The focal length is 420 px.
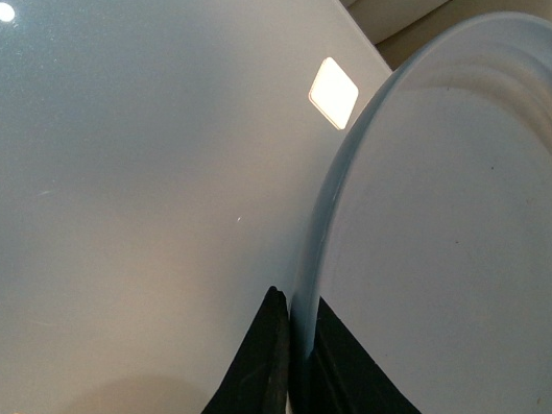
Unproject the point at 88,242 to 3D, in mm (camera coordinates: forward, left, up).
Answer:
(327, 152, -29)

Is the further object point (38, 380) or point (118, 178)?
point (118, 178)

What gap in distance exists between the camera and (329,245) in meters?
0.087

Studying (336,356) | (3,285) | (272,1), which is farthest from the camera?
(272,1)

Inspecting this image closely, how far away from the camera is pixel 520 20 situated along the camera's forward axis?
13.4cm

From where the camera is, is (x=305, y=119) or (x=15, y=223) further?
(x=305, y=119)

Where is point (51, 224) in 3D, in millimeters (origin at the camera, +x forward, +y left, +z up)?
(312, 174, -14)

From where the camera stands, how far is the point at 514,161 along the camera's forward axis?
16.6 centimetres

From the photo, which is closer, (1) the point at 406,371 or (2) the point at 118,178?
(1) the point at 406,371

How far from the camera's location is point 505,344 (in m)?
0.163

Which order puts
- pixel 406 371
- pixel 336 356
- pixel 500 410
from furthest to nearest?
pixel 500 410 → pixel 406 371 → pixel 336 356

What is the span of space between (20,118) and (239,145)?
20.3cm

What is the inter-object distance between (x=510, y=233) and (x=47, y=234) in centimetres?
30.3

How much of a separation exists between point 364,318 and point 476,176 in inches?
2.76

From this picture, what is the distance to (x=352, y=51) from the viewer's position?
57.4 cm

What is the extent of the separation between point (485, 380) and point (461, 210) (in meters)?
0.065

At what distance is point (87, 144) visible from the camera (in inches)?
13.22

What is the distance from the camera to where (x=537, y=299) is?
17.7 centimetres

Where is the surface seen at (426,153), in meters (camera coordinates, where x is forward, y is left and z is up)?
(0.137, -0.048, 0.017)

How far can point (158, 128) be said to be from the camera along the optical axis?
0.379 m

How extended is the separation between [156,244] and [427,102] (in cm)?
28.5

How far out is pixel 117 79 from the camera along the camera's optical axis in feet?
1.179

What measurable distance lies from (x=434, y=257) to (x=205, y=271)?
0.933 feet
